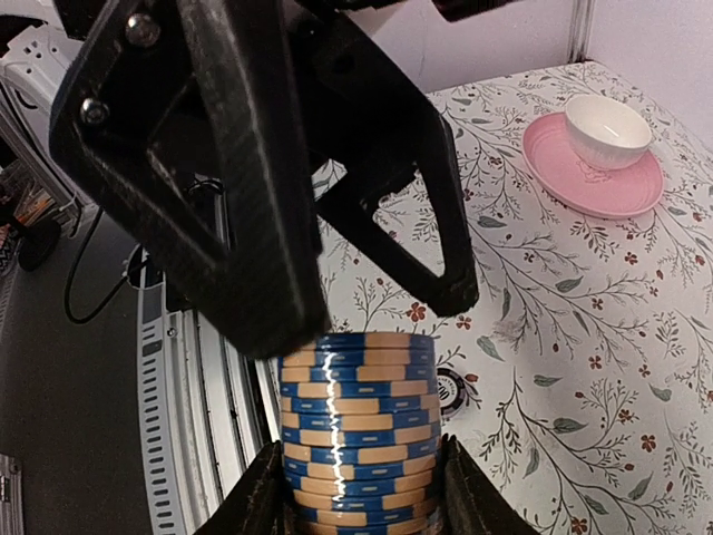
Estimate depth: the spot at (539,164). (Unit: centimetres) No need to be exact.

That's 43 cm.

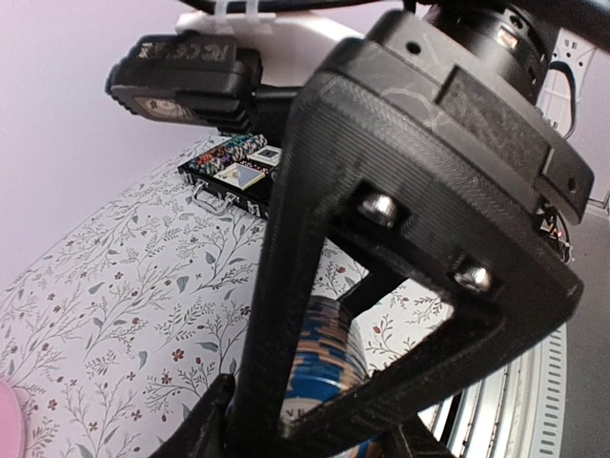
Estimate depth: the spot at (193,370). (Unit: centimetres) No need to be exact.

That's 34 cm.

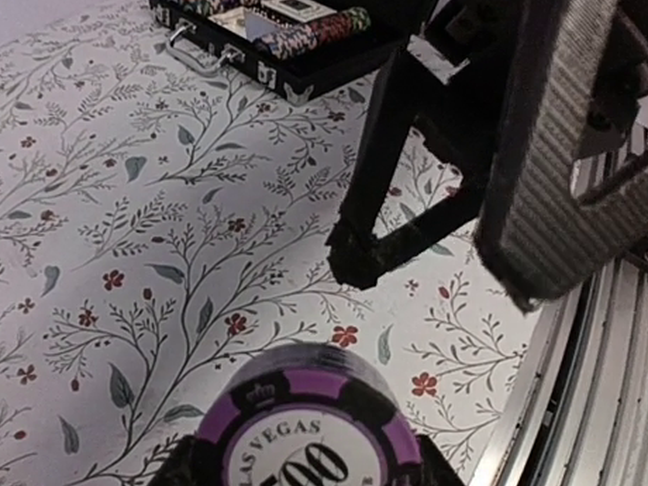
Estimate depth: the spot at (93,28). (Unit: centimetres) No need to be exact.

That's 56 cm.

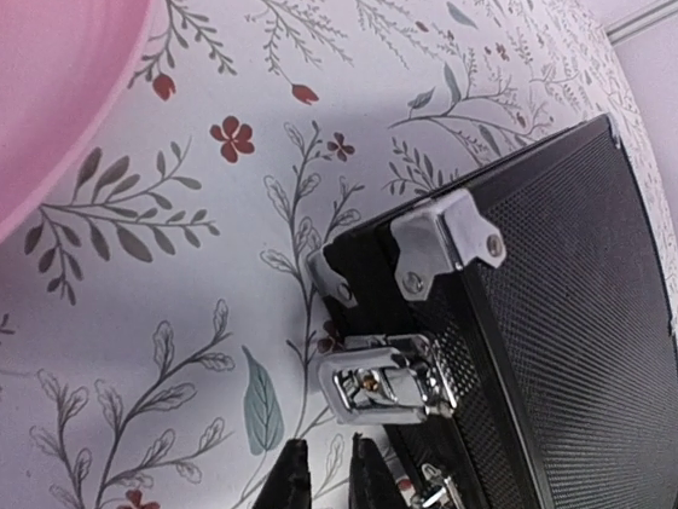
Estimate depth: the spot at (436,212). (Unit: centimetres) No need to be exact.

That's 9 cm.

